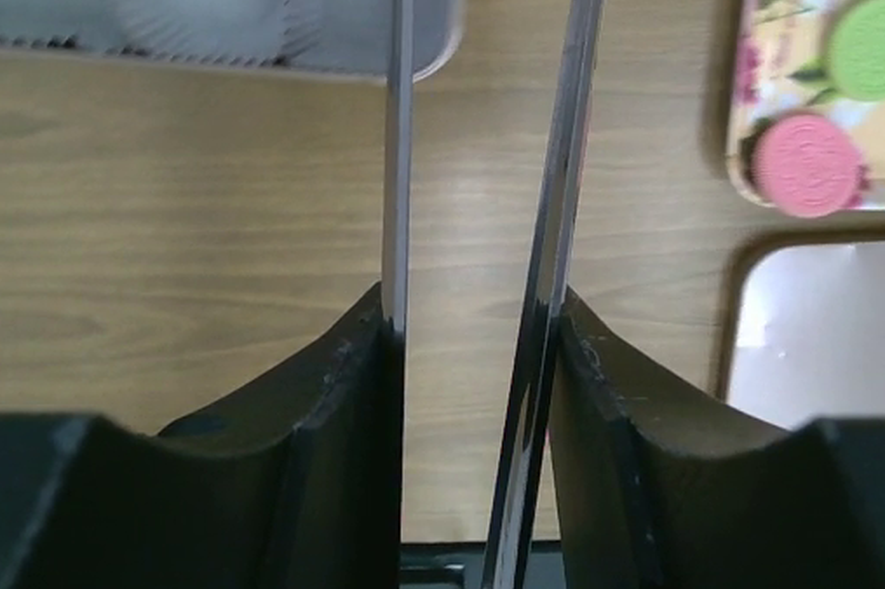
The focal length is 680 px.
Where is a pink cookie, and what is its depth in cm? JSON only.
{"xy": [807, 161], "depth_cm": 29.1}
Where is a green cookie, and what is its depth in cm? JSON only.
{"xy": [880, 44], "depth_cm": 28.3}
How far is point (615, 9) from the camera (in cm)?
28.3
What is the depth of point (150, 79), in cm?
27.9
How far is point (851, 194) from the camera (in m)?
0.29
